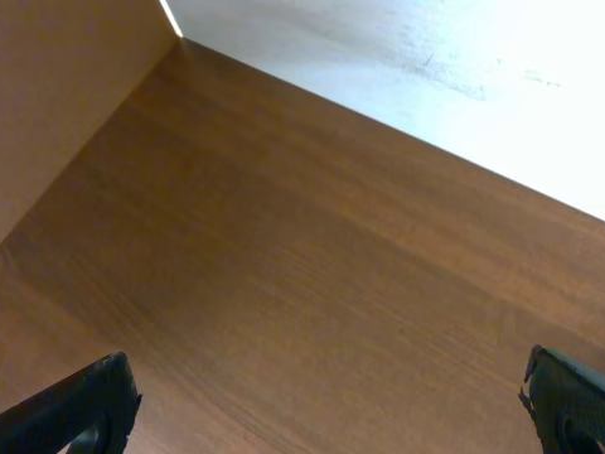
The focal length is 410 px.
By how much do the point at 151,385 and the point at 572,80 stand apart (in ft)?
1.768

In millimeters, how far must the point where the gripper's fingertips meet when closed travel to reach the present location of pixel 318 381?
390

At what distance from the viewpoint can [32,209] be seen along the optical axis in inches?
23.77

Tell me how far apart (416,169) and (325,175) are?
0.400 ft

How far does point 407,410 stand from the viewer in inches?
17.04

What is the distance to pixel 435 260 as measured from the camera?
48.8cm

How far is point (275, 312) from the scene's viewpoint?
0.496m

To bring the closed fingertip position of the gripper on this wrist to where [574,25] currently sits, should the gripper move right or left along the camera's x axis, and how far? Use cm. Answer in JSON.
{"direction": "right", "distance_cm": 20.7}

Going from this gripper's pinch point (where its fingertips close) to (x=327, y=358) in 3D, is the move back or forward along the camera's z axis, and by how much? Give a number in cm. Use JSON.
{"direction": "forward", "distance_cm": 37.2}

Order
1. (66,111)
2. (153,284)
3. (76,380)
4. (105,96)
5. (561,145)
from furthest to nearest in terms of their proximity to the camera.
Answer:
(105,96), (66,111), (153,284), (561,145), (76,380)

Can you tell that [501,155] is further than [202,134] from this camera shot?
No

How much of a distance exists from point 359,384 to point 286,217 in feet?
0.734

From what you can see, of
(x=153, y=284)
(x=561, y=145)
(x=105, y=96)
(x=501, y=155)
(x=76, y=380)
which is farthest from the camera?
(x=105, y=96)

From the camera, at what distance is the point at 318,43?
20.00 inches

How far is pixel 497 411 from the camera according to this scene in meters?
0.418

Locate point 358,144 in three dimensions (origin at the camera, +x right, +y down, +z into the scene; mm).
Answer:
(79, -115, 565)

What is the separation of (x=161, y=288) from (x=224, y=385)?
14.7 centimetres

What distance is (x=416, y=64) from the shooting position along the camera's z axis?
44.1cm

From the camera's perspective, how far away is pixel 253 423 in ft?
1.488

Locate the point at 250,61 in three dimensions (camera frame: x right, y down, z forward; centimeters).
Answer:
(-7.9, -25.4, 63.4)

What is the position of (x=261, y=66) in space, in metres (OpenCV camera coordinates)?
(-0.061, -0.244, 0.628)

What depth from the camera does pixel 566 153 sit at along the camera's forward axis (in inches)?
16.49

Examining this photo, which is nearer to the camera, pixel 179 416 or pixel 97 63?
pixel 179 416

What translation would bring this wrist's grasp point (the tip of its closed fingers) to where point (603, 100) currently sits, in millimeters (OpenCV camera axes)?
(261, -147, 246)

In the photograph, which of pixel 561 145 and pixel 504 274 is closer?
pixel 561 145

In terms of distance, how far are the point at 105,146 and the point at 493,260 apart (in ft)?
1.850

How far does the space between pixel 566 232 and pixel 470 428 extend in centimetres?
26.0
